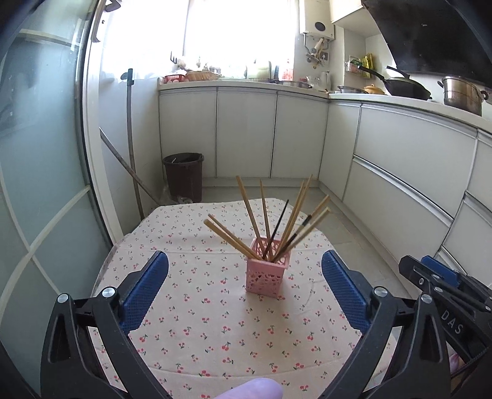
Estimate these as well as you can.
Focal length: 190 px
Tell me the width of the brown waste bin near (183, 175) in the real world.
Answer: Probably around 0.219 m.
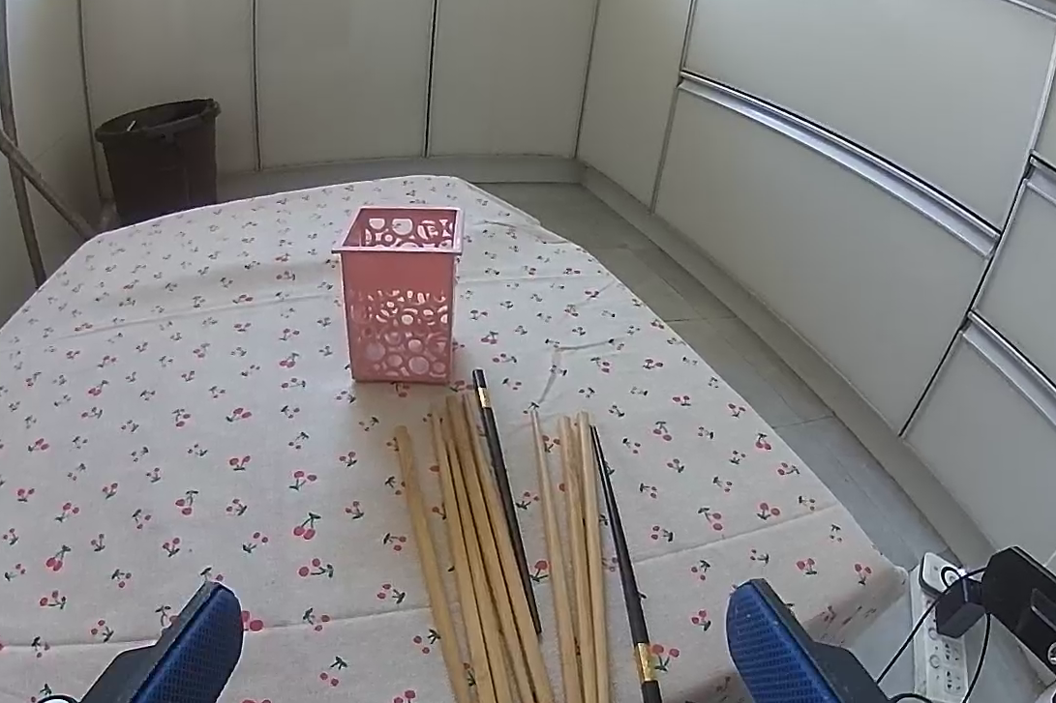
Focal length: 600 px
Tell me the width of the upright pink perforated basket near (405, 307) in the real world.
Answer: Probably around 0.070 m.
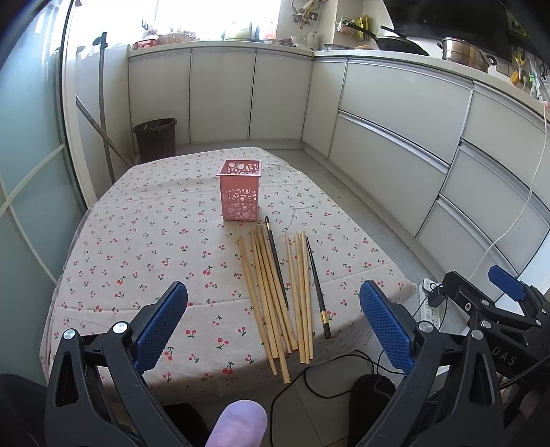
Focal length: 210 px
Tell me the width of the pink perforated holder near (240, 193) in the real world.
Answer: Probably around 0.070 m.
